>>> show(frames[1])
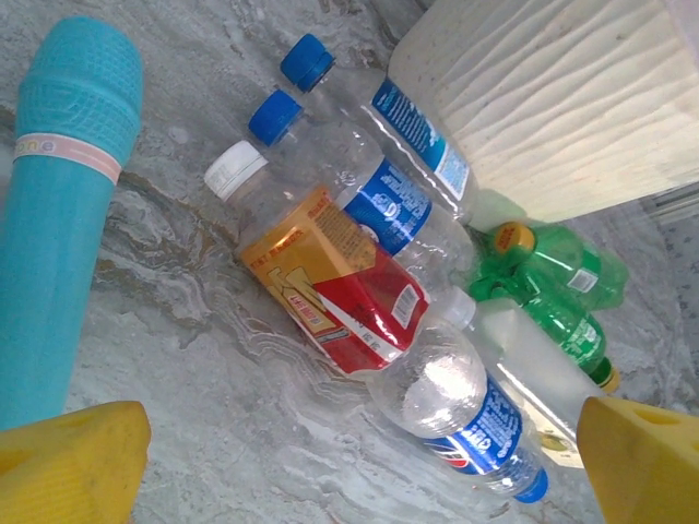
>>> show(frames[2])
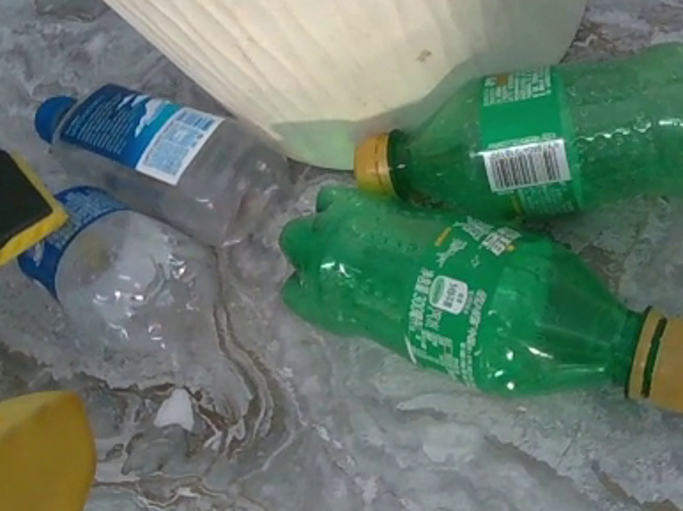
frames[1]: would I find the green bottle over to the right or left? right
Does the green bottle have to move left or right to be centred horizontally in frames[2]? left
